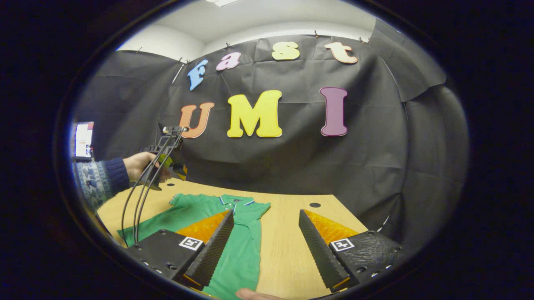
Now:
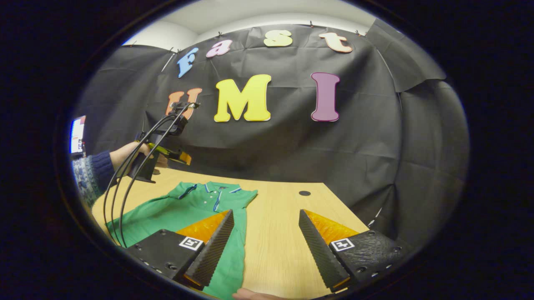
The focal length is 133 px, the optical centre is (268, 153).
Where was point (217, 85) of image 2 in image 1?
[229, 100]
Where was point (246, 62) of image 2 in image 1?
[256, 77]
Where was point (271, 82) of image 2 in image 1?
[282, 98]
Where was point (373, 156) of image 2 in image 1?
[380, 168]
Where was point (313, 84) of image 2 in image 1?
[322, 100]
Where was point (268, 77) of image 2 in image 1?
[279, 93]
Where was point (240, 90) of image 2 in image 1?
[252, 106]
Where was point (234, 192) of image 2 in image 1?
[248, 205]
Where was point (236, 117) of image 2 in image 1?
[249, 133]
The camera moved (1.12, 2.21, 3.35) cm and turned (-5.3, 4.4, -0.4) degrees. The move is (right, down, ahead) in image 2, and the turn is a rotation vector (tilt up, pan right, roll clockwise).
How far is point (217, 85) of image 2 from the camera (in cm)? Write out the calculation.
Same point in image 1: (229, 100)
Lens distortion: too large to triangulate
Depth by eye ~ 70.0 cm
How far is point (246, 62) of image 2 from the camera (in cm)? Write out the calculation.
Same point in image 1: (256, 77)
Lens distortion: too large to triangulate
Depth by eye ~ 64.1 cm
